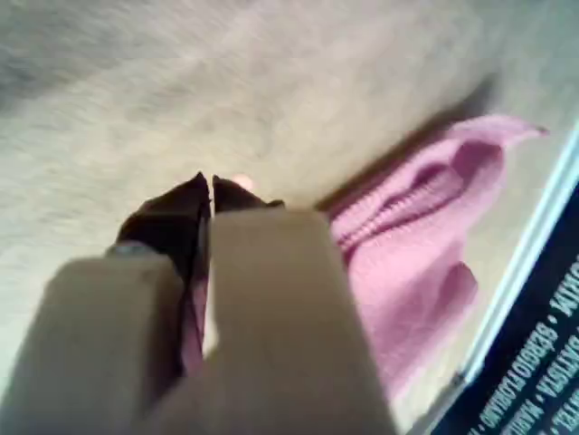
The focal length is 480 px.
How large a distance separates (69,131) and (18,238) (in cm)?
2.3

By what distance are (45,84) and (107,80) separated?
11mm

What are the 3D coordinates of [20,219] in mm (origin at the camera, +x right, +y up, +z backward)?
(-46, 1, -87)

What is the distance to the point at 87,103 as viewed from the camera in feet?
0.276

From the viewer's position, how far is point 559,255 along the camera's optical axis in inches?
23.74

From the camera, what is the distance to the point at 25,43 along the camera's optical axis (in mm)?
72

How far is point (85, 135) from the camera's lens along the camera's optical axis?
0.087 meters

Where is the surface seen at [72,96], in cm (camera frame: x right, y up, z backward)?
(-3.4, 2.2, -8.1)

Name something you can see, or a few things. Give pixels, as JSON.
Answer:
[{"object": "cloth", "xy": [416, 263]}]

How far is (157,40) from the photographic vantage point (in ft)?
0.286

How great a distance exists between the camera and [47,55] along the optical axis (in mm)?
75

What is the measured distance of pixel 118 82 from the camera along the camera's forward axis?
86 millimetres

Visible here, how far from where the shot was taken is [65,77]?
0.079 meters
